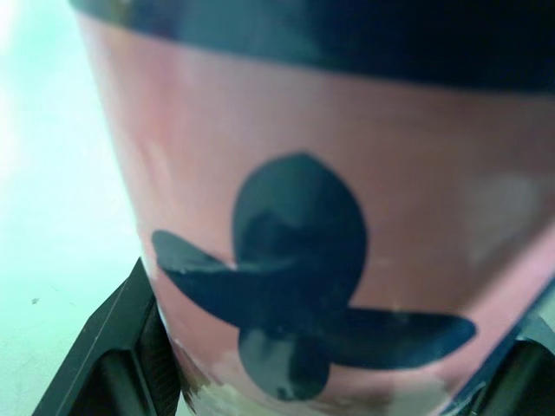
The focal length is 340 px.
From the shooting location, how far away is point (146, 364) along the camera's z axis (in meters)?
0.064

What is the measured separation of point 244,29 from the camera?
0.038 metres

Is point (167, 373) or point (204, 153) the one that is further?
point (167, 373)

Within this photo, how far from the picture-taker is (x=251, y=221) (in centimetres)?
4.8

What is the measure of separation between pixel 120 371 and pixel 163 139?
4.4 centimetres

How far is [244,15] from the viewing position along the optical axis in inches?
1.52

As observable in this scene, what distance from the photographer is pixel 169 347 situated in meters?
0.069

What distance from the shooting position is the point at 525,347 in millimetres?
60

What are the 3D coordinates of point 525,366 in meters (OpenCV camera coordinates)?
(0.045, 0.029, 0.061)

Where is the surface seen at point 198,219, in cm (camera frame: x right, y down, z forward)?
(-1.2, 0.2, 5.2)

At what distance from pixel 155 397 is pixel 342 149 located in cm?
6.1

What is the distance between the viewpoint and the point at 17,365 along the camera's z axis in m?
0.104

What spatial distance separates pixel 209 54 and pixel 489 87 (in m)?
0.034

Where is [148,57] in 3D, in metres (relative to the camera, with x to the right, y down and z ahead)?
(-0.018, -0.021, 0.047)

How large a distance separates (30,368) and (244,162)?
0.107m

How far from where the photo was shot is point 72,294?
11.2 centimetres

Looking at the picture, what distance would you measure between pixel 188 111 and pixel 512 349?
0.070m

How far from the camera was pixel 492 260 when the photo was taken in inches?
1.99

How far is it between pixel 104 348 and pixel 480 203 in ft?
0.216

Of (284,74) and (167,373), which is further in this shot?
(167,373)
